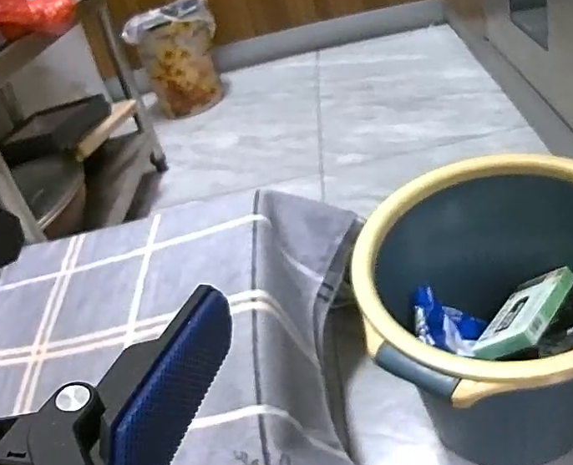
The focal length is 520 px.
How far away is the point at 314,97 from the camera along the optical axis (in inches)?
53.30

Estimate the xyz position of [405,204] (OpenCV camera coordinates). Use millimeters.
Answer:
(112, -26, 474)

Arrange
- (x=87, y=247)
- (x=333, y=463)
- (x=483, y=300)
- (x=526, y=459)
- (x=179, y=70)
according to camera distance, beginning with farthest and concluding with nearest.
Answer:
(x=179, y=70) → (x=87, y=247) → (x=483, y=300) → (x=526, y=459) → (x=333, y=463)

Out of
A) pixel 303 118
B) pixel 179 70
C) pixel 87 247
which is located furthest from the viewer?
pixel 179 70

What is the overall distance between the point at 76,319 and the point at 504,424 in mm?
440

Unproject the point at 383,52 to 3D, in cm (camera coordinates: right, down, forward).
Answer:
(28.7, -55.2, 148.7)

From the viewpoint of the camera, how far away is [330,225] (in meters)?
0.641

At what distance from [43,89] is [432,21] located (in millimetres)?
1258

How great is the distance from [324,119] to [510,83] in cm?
45.8

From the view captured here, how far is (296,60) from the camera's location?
5.313 feet

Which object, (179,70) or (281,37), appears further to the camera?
(281,37)

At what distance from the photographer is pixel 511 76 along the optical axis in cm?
99.8

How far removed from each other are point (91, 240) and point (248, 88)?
3.287ft

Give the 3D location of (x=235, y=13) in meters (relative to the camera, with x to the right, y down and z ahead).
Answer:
(-0.193, -0.691, 1.563)

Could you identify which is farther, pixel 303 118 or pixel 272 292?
pixel 303 118

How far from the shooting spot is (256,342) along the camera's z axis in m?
0.436

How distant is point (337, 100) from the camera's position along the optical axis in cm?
130.6

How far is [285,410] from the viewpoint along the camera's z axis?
0.391 metres

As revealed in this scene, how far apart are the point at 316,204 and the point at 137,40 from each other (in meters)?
0.965

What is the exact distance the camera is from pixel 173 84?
1421mm

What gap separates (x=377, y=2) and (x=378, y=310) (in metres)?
1.407

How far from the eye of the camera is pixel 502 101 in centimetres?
107.2

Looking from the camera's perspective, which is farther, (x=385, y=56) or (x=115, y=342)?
(x=385, y=56)
